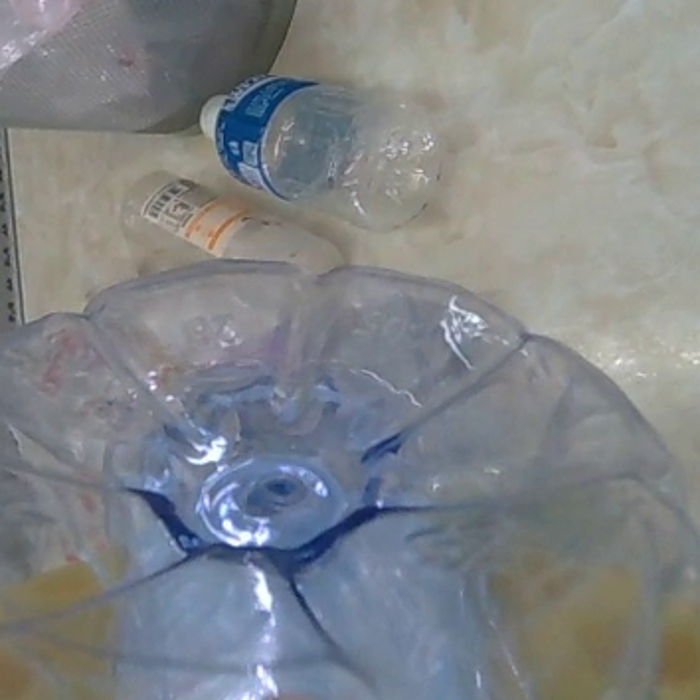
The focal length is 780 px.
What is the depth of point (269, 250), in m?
0.422
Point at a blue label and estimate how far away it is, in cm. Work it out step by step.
Pixel: (248, 107)
Edge pixels: (243, 180), (272, 76)
Apparent size = sqrt((272 - 243)**2 + (180 - 76)**2) = 108 px
Actual size ~ 5.8 cm
Distance from the camera = focal length * actual size / apparent size = 780 * 5.8 / 108 = 41.9 cm
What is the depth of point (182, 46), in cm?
43.5
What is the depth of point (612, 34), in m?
0.334
